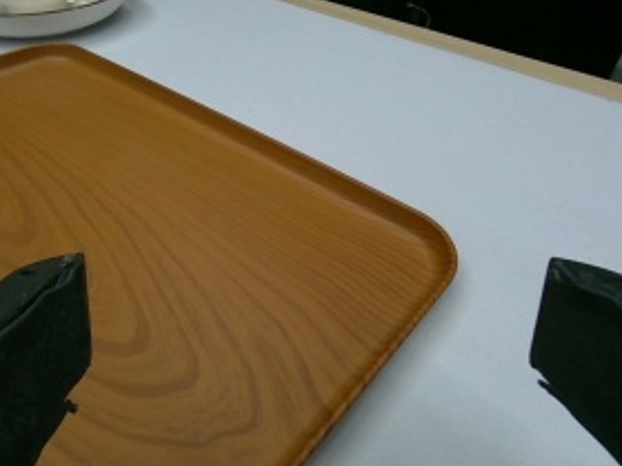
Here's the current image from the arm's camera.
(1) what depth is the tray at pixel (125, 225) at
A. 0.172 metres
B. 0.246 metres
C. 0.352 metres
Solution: B
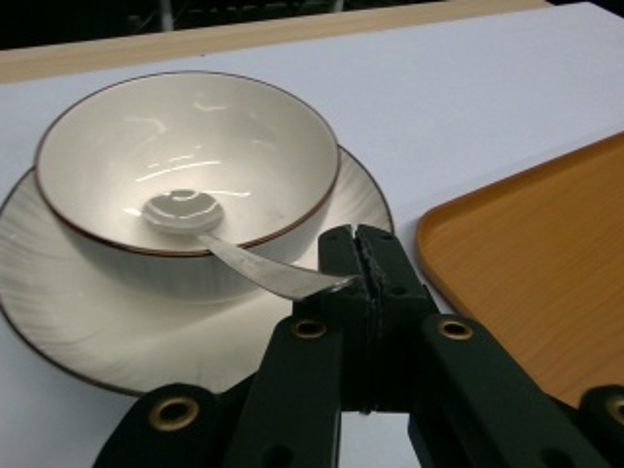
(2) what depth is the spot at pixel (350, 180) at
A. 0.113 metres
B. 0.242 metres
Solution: B
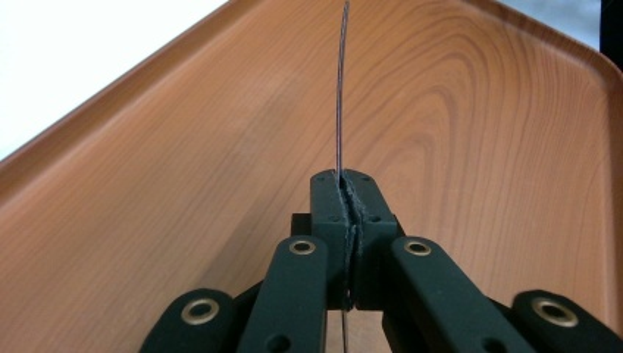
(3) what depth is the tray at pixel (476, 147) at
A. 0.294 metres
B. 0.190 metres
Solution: B
